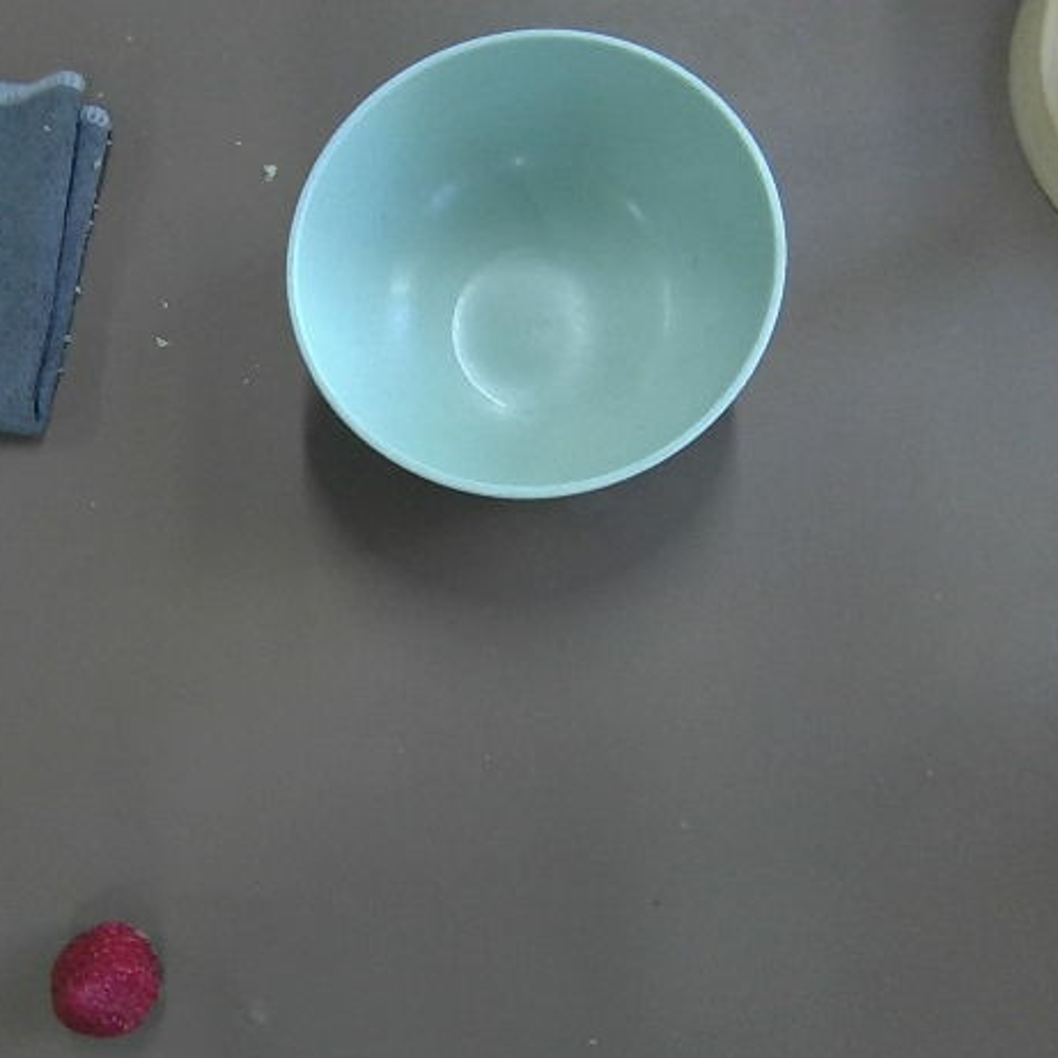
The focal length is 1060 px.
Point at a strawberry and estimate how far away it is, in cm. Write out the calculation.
Location: (106, 981)
Opposite edges: (51, 979), (161, 979)
Size in pixels = 161 - 51 = 110 px
Real size ≈ 3.1 cm
Depth = focal length * real size / size in pixels = 1060 * 3.1 / 110 = 29.9 cm
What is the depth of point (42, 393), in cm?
35.8
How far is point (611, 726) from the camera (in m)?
0.321
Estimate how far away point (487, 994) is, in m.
0.314
